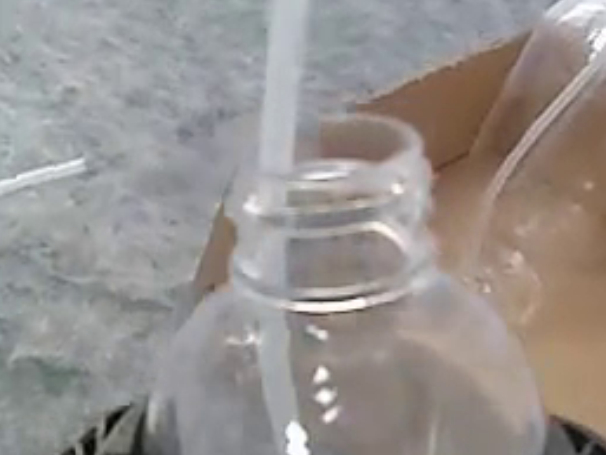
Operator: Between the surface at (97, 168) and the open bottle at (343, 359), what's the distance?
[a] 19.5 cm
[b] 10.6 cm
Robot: a
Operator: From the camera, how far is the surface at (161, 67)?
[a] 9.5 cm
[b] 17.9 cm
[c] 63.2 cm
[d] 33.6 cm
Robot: d
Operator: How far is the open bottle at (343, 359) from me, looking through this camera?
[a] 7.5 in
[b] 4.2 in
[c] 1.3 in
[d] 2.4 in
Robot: b
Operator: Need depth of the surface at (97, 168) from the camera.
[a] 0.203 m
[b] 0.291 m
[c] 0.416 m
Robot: b
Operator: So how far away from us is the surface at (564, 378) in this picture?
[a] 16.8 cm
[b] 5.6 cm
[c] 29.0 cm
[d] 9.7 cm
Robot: c
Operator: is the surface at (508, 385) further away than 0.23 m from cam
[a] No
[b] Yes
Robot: a
